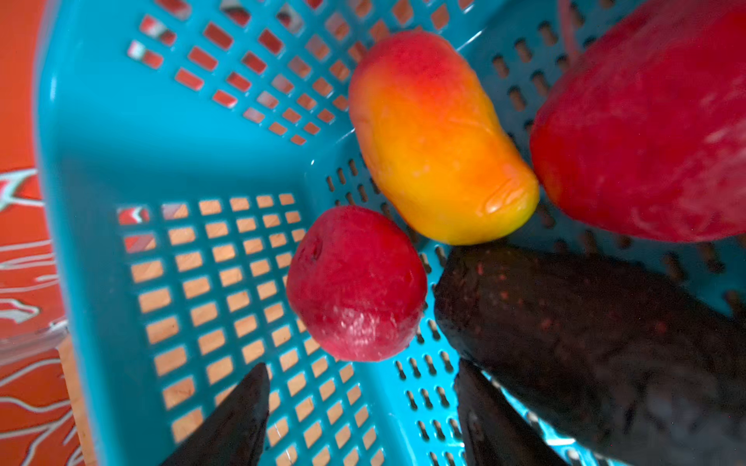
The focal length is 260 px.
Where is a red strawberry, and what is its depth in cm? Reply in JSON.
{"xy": [354, 282], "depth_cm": 9.3}
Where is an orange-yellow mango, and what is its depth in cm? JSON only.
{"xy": [435, 137], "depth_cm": 8.4}
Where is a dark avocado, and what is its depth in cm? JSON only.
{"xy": [584, 343], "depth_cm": 6.2}
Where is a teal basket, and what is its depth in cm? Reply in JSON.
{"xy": [100, 141], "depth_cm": 9.9}
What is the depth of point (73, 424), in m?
0.498
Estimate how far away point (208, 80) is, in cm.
10.3
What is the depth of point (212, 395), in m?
0.099
